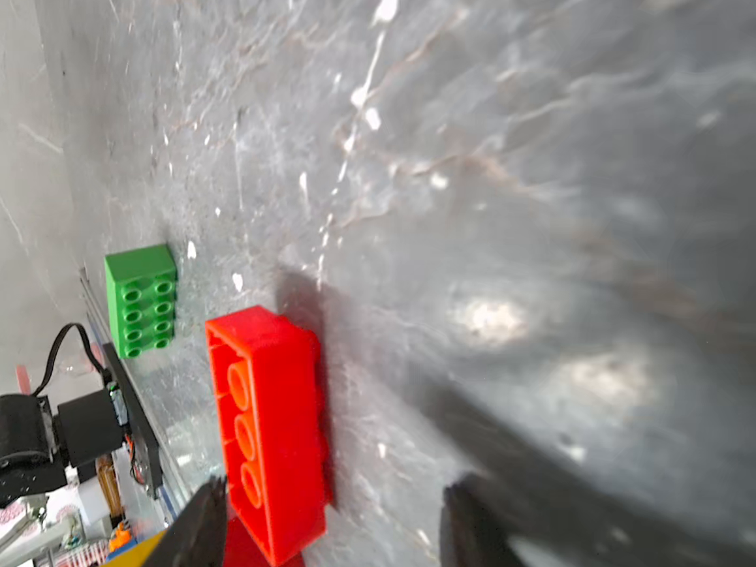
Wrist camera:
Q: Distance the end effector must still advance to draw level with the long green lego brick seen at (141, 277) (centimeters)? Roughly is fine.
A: 14 centimeters
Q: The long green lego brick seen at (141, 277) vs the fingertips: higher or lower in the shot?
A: higher
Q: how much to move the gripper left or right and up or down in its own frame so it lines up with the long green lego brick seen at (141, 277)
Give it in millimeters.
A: left by 105 millimeters, down by 25 millimeters
